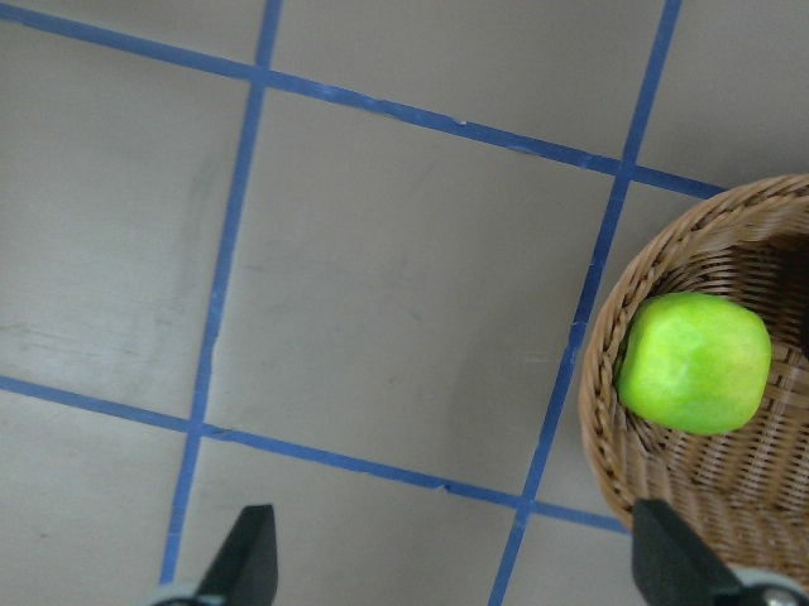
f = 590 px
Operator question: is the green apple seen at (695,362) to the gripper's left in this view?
no
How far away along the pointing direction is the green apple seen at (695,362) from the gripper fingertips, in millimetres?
161 millimetres
